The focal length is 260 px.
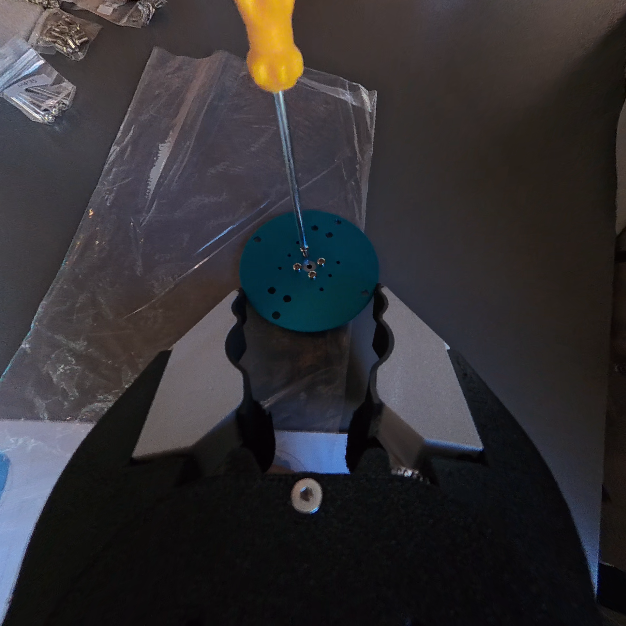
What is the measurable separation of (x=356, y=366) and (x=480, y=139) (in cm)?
18.0

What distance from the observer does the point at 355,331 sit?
0.490 feet

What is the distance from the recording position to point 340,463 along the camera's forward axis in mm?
133

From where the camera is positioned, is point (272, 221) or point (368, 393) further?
point (272, 221)

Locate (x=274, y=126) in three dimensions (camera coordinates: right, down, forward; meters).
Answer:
(-0.027, -0.130, 0.183)

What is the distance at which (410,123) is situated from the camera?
18.4 centimetres

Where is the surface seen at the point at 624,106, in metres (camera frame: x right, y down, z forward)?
(0.219, -0.145, 0.185)

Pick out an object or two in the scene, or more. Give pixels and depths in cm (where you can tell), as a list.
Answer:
- dark tabletop [491, 203]: 16.9 cm
- clear plastic bag [169, 237]
- screwdriver [272, 51]: 7.4 cm
- teal round disc [298, 305]: 14.2 cm

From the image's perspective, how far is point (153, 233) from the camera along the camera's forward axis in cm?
16.2

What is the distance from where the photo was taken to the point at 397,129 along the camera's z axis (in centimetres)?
18.3

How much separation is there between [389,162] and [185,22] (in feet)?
0.65

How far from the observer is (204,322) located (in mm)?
103

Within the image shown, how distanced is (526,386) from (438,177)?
137mm

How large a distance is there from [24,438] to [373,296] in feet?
0.64

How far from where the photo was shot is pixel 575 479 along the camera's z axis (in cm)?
13.2

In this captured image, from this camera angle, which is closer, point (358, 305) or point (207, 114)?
point (358, 305)

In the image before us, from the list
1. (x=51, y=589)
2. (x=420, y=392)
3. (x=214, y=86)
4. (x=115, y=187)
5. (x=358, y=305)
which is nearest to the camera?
(x=51, y=589)

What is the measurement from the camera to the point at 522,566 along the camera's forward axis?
0.04 m
